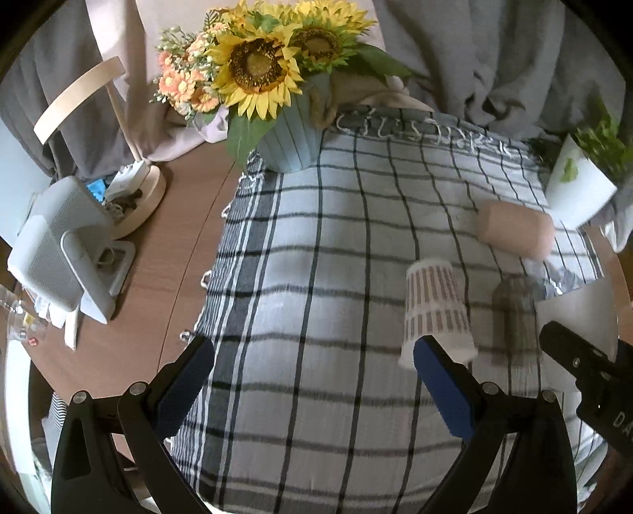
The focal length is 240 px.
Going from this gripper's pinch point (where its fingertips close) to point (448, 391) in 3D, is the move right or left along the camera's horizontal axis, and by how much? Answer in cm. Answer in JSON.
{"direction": "right", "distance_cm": 5.0}

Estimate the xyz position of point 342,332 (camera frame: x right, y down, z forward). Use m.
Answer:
(0.029, 0.064, 0.237)

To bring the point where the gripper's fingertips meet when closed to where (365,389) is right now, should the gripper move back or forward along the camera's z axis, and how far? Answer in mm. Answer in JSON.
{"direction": "forward", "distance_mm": 77}

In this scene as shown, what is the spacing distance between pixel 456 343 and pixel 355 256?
0.505 feet

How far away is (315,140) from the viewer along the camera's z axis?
0.33m

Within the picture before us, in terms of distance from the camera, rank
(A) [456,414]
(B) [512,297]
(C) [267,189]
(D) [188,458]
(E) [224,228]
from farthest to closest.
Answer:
(C) [267,189], (E) [224,228], (B) [512,297], (D) [188,458], (A) [456,414]

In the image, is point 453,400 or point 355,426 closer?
point 453,400

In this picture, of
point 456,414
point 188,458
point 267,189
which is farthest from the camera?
point 267,189

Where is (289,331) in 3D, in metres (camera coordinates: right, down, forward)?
(-0.025, 0.065, 0.242)

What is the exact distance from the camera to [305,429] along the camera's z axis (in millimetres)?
194

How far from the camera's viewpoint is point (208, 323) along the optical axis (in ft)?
0.83

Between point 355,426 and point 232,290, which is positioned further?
point 232,290

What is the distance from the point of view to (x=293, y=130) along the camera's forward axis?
0.28m

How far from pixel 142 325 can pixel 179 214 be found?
188 millimetres

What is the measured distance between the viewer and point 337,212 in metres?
0.31

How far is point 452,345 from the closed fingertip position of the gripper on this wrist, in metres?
0.11

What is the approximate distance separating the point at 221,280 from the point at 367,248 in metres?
0.18

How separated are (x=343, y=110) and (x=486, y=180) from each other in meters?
0.29

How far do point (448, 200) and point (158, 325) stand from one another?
436mm

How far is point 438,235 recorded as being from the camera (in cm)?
28.2

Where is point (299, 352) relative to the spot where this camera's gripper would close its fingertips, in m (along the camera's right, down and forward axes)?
(-0.014, 0.049, 0.100)

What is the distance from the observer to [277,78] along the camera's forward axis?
16.5 centimetres

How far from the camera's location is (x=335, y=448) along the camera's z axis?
18.2cm

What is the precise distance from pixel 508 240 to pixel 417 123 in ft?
0.90

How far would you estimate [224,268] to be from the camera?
0.28 meters

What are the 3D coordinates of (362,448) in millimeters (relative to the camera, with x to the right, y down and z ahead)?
(46, 168, 179)
